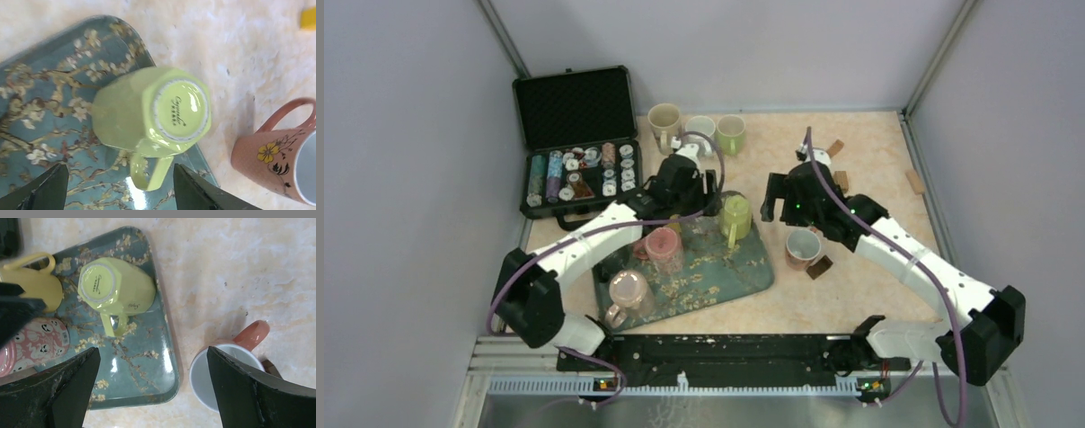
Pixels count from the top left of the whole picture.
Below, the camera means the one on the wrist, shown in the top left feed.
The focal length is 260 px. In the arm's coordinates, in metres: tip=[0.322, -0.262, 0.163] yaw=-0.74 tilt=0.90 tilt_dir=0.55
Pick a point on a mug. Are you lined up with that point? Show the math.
Mug: pixel (155, 113)
Spot straight below the gripper: (77, 153)
Gap right in the picture ~ 0.036 m
Gap up in the picture ~ 0.036 m
Picture right, in the arm's axes = (cos(yaw), sin(yaw)) = (cos(-0.74), sin(-0.74)) = (0.738, -0.674)
Picture up, in the arm's axes = (-sin(yaw), cos(yaw)) = (0.674, 0.738)
Move = gap right * picture right + gap up * picture up = 0.036 * (0.738, -0.674) + 0.036 * (0.674, 0.738) = (0.051, 0.002) m
Target = tip + move = (0.322, -0.262) + (0.051, 0.002) = (0.373, -0.260) m
Distance to move = sqrt(0.051**2 + 0.002**2) = 0.051 m
Lined up (within 0.02 m)? 0.051 >= 0.02, so no
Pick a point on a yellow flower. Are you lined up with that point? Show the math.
Yellow flower: pixel (268, 152)
Spot straight below the gripper: (77, 153)
Gap right in the picture ~ 0.200 m
Gap up in the picture ~ 0.001 m
Picture right, in the arm's axes = (cos(yaw), sin(yaw)) = (cos(-0.74), sin(-0.74)) = (0.738, -0.674)
Picture up, in the arm's axes = (-sin(yaw), cos(yaw)) = (0.674, 0.738)
Move = gap right * picture right + gap up * picture up = 0.200 * (0.738, -0.674) + 0.001 * (0.674, 0.738) = (0.148, -0.134) m
Target = tip + move = (0.322, -0.262) + (0.148, -0.134) = (0.470, -0.396) m
Distance to move = sqrt(0.148**2 + (-0.134)**2) = 0.200 m
Lined up (within 0.02 m)? 0.200 >= 0.02, so no
